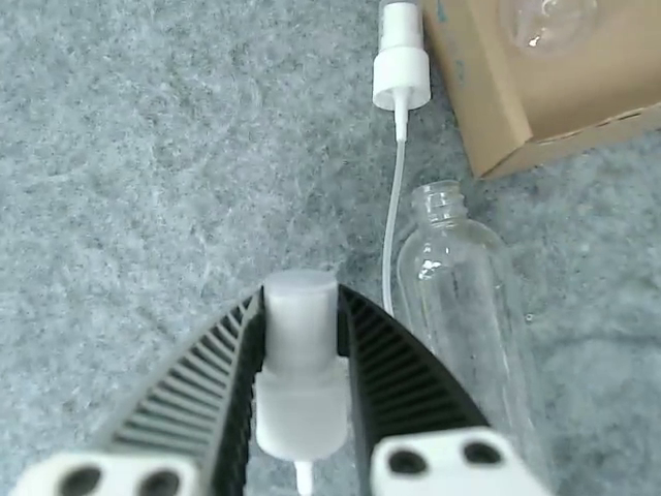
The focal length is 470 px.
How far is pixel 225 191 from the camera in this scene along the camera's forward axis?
7.62 inches

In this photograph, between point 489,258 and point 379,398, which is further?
point 489,258

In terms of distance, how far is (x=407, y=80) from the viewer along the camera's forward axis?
6.90 inches

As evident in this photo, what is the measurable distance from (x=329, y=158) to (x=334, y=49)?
0.05 metres

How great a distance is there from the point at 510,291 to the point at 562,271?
0.02 metres

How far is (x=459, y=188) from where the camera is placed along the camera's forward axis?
18.5cm

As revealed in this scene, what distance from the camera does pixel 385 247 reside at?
0.608ft

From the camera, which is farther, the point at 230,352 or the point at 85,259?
the point at 85,259

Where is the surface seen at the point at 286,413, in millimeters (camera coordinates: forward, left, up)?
(124, 11, -43)

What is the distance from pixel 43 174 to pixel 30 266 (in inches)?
1.56

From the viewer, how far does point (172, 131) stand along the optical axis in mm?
198

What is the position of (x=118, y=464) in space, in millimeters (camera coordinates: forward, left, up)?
(73, 33, -33)

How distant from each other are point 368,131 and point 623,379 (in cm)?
13.6

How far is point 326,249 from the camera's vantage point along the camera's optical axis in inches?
7.37

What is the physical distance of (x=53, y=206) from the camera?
7.86 inches

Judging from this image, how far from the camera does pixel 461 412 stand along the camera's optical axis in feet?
0.28

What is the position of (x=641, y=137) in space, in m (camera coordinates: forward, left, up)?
(0.185, -0.124, 0.045)

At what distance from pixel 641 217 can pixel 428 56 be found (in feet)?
0.35

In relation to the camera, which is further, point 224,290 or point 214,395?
point 224,290

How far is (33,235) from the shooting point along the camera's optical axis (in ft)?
0.65
